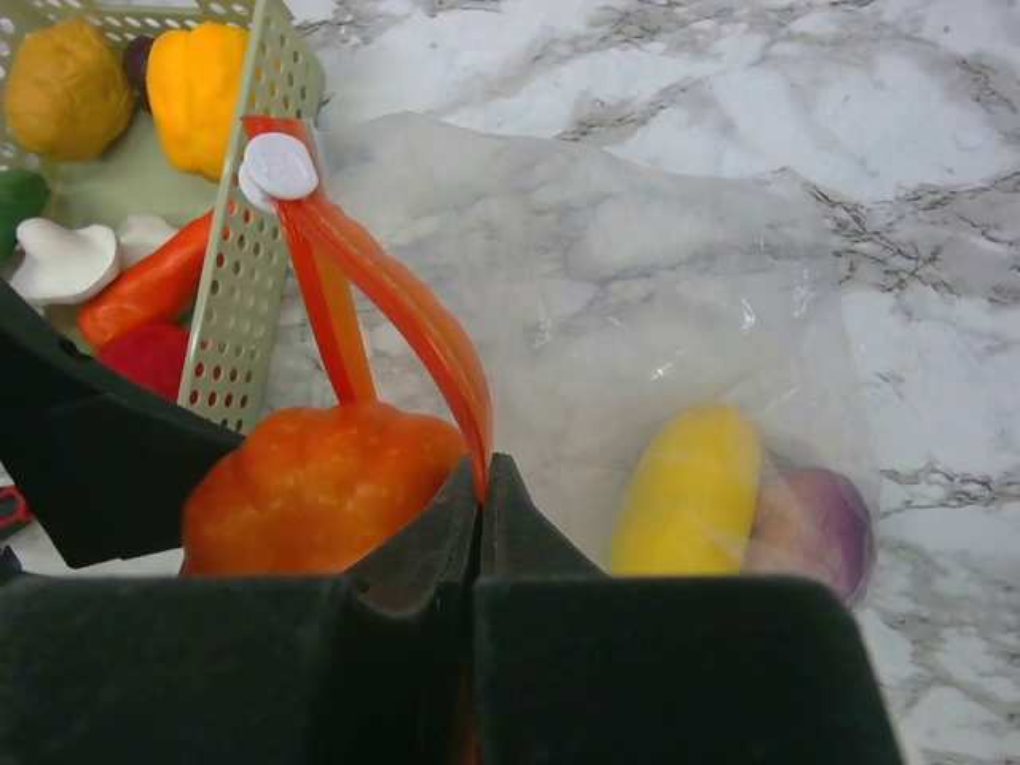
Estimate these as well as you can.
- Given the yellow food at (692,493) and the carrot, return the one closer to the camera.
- The yellow food.
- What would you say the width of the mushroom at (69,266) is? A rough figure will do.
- 55mm.
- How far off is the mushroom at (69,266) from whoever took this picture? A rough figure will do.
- 359mm.
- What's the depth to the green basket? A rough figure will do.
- 426mm.
